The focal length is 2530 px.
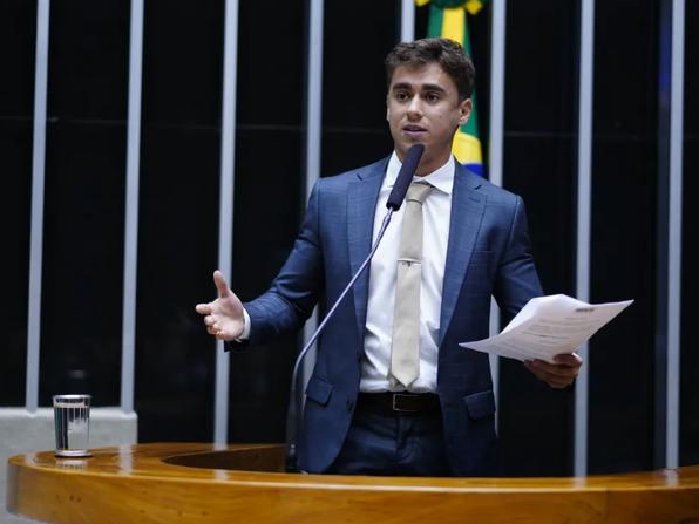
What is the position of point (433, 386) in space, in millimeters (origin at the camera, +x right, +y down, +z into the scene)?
(169, 250, 5078)

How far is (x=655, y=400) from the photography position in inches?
376

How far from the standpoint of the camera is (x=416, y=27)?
949 centimetres

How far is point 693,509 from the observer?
3.94 meters

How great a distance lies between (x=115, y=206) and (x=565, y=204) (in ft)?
5.64

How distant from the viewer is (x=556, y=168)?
31.5 ft

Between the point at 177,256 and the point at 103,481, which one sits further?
the point at 177,256

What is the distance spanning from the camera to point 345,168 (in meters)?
9.45

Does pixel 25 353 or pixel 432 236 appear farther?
pixel 25 353

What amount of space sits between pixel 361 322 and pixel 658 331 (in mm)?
4457

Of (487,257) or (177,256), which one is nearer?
(487,257)

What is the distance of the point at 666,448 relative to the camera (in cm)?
926

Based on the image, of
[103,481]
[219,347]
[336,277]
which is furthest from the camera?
[219,347]

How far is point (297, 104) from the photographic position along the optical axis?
9430mm

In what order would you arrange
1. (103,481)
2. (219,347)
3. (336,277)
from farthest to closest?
1. (219,347)
2. (336,277)
3. (103,481)

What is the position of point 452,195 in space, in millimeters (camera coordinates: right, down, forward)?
(218, -142, 5363)

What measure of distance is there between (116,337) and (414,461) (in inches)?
169

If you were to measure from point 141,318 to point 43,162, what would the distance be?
796mm

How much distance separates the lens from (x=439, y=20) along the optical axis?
9124 mm

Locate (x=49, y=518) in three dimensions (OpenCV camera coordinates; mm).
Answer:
(-504, 432, 4247)

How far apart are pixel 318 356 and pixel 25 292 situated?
3.92 meters

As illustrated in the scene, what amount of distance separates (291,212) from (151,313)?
2.09 ft

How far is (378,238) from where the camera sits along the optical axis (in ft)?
15.0
